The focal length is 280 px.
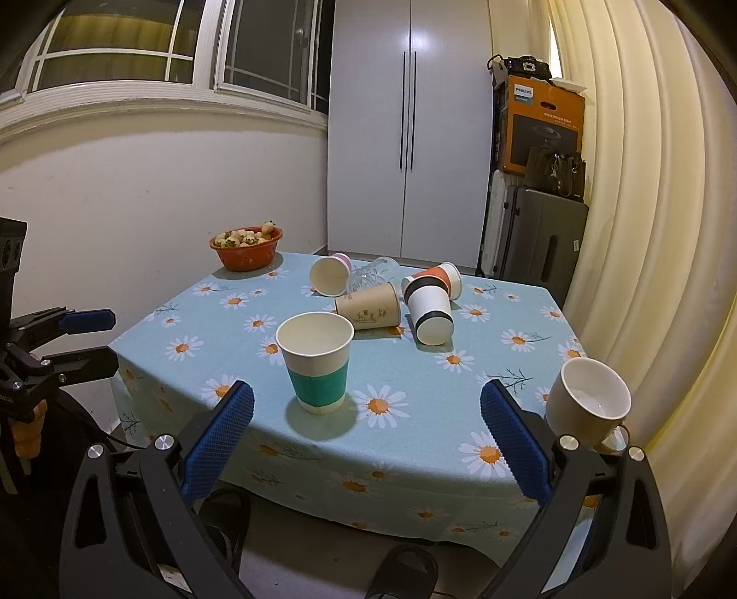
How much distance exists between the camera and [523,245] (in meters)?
1.10

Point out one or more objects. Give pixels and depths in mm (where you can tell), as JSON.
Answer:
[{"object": "beige mug", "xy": [588, 402]}, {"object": "orange-banded cup", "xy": [445, 274], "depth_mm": 478}, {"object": "brown paper cup", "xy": [369, 308], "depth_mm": 399}, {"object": "teal-banded paper cup", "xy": [317, 363], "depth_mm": 243}, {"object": "pink cup", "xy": [328, 275], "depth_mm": 513}, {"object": "clear glass", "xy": [372, 274]}]

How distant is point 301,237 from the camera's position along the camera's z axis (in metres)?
1.59

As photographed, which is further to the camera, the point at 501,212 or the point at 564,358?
the point at 501,212

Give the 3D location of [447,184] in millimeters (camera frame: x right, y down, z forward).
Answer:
(484, -722, 1518)

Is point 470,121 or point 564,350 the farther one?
point 470,121

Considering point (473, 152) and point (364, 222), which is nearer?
point (473, 152)

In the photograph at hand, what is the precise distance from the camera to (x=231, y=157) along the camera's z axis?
886 millimetres

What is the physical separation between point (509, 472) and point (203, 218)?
41.44 inches

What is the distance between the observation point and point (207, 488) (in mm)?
64

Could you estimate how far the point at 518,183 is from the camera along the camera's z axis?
117.6 centimetres

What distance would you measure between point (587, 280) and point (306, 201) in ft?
5.06

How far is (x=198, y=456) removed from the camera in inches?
2.51

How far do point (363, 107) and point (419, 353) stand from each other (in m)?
1.64

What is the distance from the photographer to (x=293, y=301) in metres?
0.51

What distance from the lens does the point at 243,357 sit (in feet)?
1.18

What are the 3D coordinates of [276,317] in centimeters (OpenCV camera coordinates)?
(-14.8, 1.8, 45.7)

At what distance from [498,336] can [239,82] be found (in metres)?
1.27
